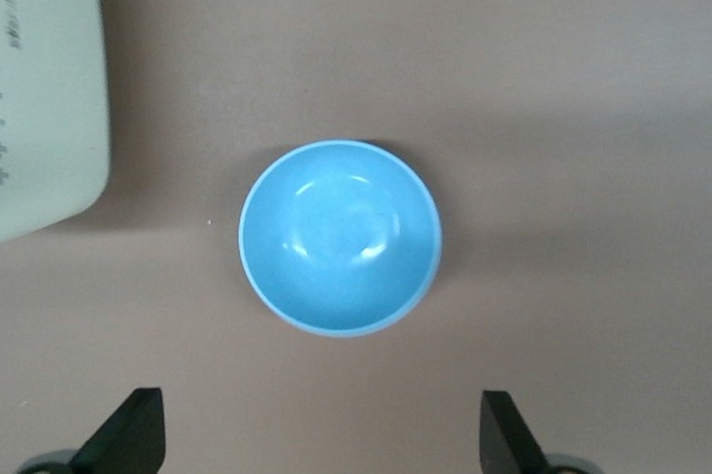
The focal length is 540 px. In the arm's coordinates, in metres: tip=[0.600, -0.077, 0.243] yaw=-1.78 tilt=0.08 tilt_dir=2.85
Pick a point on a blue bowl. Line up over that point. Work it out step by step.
Blue bowl: at (340, 223)
Where the gripper would land: (343, 252)
Error right in the picture ≈ -0.001 m
Error up in the picture ≈ 0.021 m
Picture right, in the arm's axes = (cos(yaw), sin(yaw)) = (cos(-1.78), sin(-1.78)) = (-0.208, -0.978)
Picture up, in the arm's axes = (-sin(yaw), cos(yaw)) = (0.978, -0.208)
Move = error right × picture right + error up × picture up = -0.001 × (-0.208, -0.978) + 0.021 × (0.978, -0.208) = (0.021, -0.003) m
Target = tip + move = (0.600, -0.077) + (0.021, -0.003) = (0.621, -0.080) m
Distance to move = √(0.021² + (-0.003)²) = 0.021 m
Lined up before moving (within 0.02 m)? 0.021 ≥ 0.02, so no
